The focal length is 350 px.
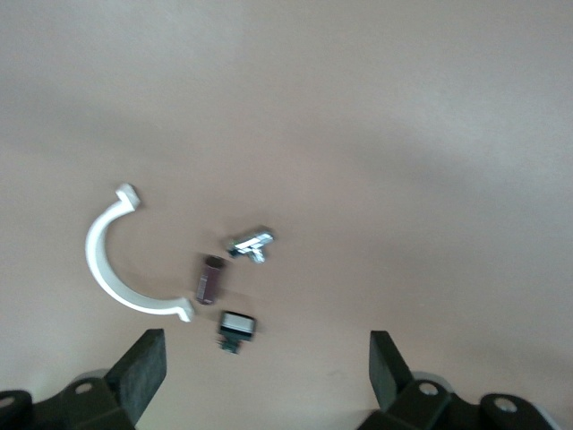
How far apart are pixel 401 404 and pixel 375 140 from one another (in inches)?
13.85

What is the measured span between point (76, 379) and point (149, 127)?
1.397 ft

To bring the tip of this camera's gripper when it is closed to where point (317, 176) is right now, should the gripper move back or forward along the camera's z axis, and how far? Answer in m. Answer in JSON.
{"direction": "forward", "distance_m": 0.263}

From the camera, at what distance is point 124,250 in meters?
0.461

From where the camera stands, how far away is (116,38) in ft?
1.200

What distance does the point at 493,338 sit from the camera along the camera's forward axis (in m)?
0.527

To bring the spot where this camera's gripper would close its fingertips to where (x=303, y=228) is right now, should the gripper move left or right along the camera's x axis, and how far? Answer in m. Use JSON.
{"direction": "right", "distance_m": 0.029}

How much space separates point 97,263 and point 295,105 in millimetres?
323

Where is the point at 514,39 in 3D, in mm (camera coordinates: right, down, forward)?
(243, -194, 372)

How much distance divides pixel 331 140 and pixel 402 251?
180mm

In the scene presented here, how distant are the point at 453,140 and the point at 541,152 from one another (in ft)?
0.367

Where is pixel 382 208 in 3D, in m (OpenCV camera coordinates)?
(0.119, -0.014, 0.444)

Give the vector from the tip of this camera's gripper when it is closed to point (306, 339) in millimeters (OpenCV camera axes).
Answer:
(36, 120, 358)

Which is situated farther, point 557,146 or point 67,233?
point 67,233

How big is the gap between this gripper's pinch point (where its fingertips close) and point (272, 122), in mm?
294

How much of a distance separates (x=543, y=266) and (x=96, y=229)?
0.600 m

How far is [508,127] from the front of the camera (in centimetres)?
40.7

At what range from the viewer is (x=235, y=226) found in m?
0.450

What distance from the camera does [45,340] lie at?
516mm

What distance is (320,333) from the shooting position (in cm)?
51.8

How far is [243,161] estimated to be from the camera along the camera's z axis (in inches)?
16.48

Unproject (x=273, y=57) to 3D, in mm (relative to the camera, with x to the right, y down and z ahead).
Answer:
(-17, -175, 376)

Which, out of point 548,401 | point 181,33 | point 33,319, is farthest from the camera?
point 548,401

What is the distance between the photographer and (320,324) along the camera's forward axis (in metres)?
0.511

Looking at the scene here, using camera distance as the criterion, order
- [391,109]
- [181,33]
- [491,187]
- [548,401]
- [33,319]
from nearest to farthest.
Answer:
[181,33]
[391,109]
[491,187]
[33,319]
[548,401]

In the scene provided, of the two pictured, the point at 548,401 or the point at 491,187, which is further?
the point at 548,401
